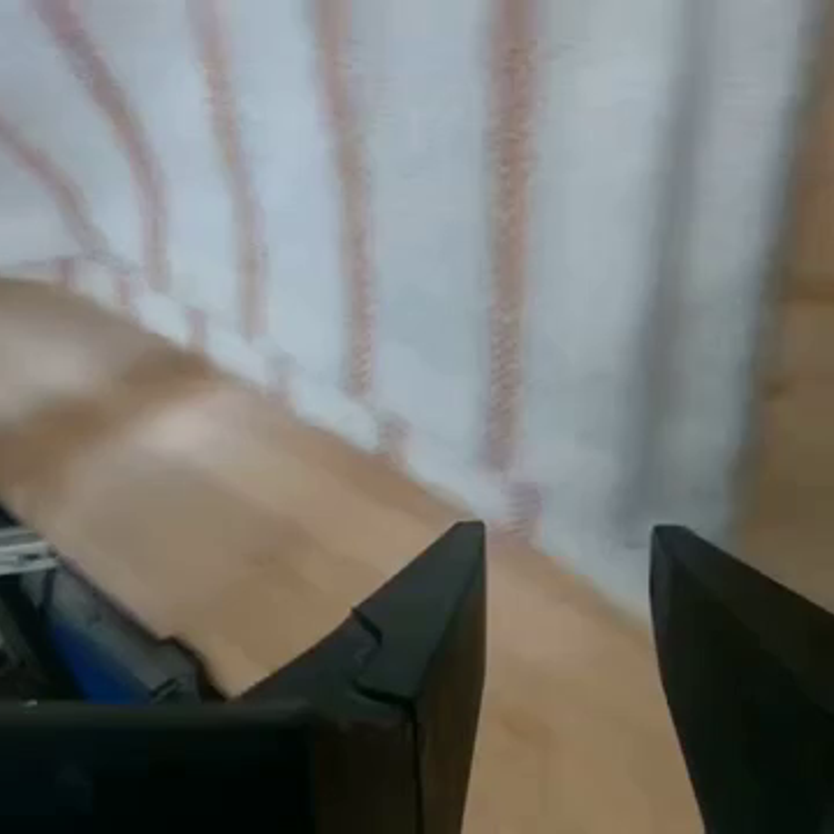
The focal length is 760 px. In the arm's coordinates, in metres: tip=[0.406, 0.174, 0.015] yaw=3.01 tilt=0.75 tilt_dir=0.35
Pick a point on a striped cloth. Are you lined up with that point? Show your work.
Striped cloth: at (425, 200)
Where the gripper would land if lowered straight down: (624, 498)
Error right in the picture ≈ -0.041 m
Error up in the picture ≈ 0.037 m
Picture right, in the arm's axes = (cos(yaw), sin(yaw)) = (cos(3.01), sin(3.01)) = (-0.991, 0.131)
Picture up, in the arm's axes = (-sin(yaw), cos(yaw)) = (-0.131, -0.991)
Move = error right × picture right + error up × picture up = -0.041 × (-0.991, 0.131) + 0.037 × (-0.131, -0.991) = (0.036, -0.042) m
Target = tip + move = (0.406, 0.174) + (0.036, -0.042) = (0.442, 0.132) m
Length of the move = √(0.036² + (-0.042)²) = 0.055 m
Lined up (within 0.02 m)? 0.055 ≥ 0.02, so no
